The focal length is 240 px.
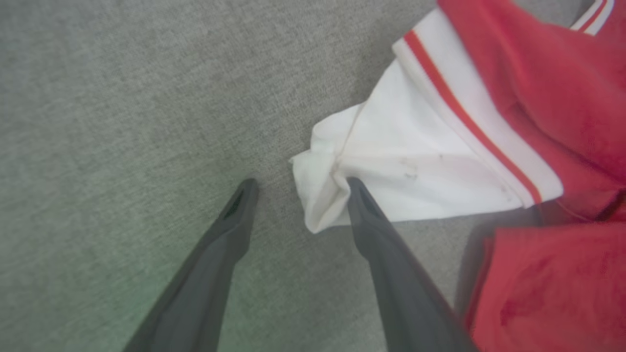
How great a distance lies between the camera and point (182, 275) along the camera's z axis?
0.205 feet

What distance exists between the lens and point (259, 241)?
97mm

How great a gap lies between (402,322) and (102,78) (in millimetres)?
125

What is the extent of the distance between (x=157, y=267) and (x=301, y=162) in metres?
0.07

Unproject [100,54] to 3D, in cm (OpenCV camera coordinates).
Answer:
(-7.8, -4.3, 8.5)

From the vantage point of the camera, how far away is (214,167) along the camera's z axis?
0.304ft

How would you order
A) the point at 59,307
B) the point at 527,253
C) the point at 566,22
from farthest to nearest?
the point at 566,22, the point at 527,253, the point at 59,307

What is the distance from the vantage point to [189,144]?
91mm

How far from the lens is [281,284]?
9.9 centimetres

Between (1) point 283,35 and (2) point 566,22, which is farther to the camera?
(2) point 566,22

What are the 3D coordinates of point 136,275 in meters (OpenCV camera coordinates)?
(-0.065, 0.041, 0.087)

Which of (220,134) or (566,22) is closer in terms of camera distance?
(220,134)

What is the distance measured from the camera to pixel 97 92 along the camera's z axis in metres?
0.08

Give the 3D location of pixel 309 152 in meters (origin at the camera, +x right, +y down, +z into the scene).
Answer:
(-0.001, -0.007, 0.098)

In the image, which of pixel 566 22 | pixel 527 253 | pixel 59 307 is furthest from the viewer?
pixel 566 22

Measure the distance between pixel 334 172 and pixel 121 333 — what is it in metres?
0.10

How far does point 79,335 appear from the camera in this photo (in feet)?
0.27

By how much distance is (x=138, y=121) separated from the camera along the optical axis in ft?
0.29

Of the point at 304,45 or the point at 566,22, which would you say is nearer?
the point at 304,45

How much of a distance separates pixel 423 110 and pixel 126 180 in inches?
4.82

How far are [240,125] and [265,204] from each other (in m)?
0.03

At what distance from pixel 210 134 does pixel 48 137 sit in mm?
57

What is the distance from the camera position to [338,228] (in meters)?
0.10
